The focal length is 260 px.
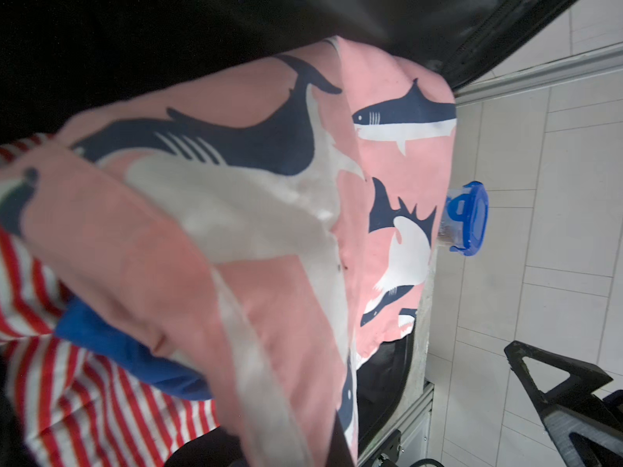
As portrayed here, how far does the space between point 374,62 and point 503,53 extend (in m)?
0.165

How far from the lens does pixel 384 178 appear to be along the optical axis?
0.184 meters

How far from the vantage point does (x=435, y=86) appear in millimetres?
223

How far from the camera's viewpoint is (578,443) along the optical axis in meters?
0.202

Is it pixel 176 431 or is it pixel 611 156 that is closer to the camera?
pixel 176 431

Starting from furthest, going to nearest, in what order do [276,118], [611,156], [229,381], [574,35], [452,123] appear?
1. [611,156]
2. [574,35]
3. [452,123]
4. [276,118]
5. [229,381]

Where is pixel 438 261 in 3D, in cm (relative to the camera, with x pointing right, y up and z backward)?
(35.1, -7.5, -72.7)

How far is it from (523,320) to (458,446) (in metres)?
0.376

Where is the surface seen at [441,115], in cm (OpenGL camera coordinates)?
(10.8, 9.1, -22.3)

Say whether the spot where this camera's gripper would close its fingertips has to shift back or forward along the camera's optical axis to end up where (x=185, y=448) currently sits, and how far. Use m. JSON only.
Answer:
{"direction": "back", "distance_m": 0.032}

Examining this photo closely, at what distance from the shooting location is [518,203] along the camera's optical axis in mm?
614

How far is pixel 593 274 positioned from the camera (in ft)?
1.742

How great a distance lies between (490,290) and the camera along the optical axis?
648 millimetres

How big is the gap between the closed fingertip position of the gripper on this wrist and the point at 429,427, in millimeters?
880

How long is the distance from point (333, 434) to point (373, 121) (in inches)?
6.39

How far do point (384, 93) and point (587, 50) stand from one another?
593mm

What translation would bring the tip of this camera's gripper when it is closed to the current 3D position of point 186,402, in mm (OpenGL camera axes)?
(-80, -49, -75)

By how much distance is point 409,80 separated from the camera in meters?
0.203

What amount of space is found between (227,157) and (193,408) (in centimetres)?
16.4

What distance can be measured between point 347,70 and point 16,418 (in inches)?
9.37

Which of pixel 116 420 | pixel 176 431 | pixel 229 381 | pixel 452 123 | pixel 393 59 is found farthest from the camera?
pixel 452 123

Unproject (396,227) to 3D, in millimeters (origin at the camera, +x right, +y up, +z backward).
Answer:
(64, 4, -199)

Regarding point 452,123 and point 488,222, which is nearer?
point 452,123

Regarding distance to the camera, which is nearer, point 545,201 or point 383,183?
point 383,183

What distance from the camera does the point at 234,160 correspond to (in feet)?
0.307

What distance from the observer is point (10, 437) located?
0.111m

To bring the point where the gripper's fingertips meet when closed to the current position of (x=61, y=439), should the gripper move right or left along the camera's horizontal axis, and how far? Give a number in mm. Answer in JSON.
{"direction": "left", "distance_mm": 123}
